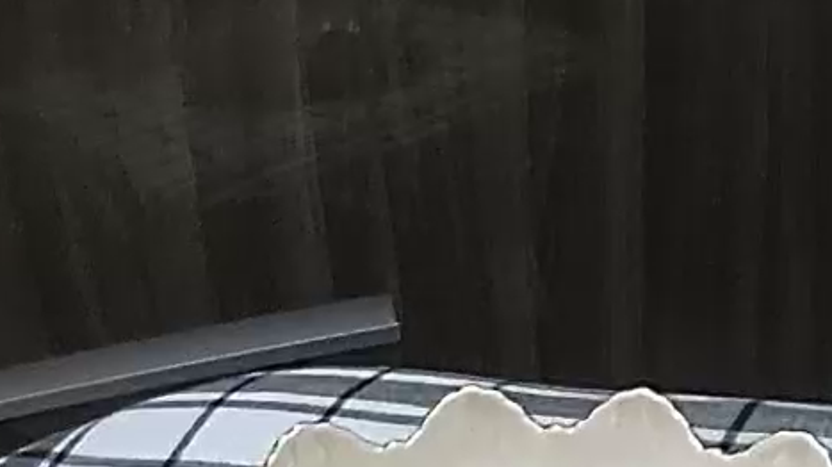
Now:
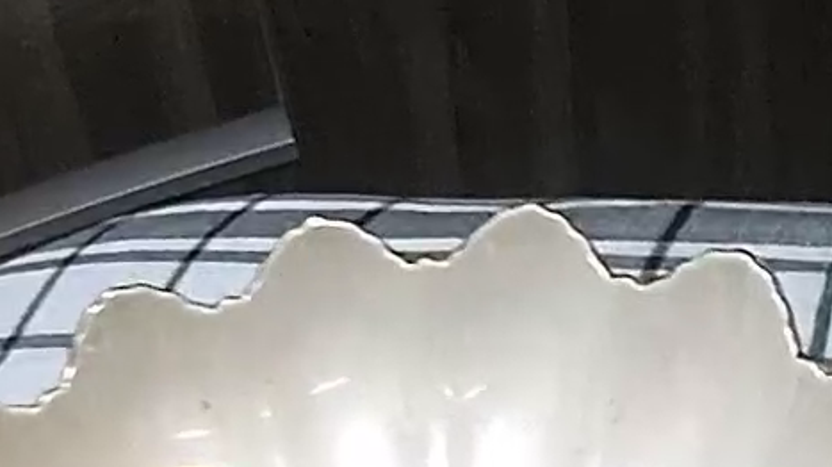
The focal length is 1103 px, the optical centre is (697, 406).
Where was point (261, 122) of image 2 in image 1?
[369, 304]
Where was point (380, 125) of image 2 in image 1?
[469, 318]
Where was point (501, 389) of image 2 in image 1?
out of view
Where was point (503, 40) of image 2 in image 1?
[586, 251]
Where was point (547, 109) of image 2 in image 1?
[619, 316]
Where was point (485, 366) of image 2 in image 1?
out of view
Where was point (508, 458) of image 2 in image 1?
out of view
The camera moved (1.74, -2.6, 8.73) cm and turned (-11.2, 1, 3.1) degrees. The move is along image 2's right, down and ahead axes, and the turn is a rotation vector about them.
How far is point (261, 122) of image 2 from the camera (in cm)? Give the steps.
In image 1: (369, 304)
Lens distortion: too large to triangulate
Depth by eye ≈ 60.2 cm
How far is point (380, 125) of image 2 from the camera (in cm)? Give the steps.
In image 1: (469, 318)
Lens distortion: too large to triangulate
Depth by eye ≈ 63.9 cm
